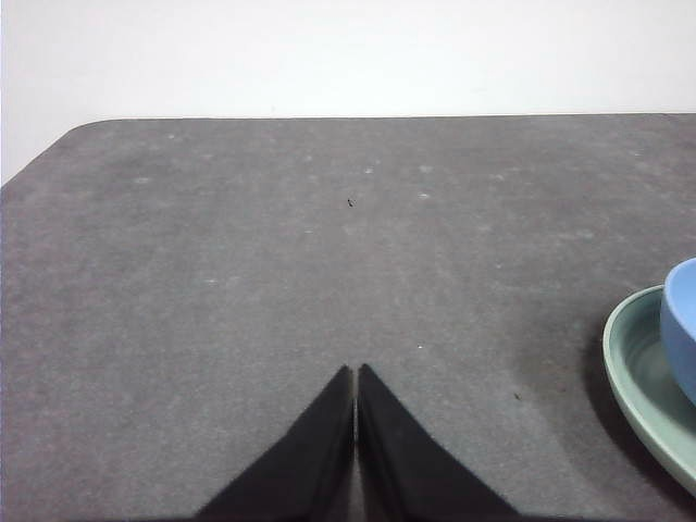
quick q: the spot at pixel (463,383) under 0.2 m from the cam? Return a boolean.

False

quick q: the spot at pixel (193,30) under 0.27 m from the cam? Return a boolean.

False

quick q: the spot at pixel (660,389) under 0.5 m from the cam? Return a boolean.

True

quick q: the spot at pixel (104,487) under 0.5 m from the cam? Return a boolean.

True

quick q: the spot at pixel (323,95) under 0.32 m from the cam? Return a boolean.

False

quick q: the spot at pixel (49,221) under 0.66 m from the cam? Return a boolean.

True

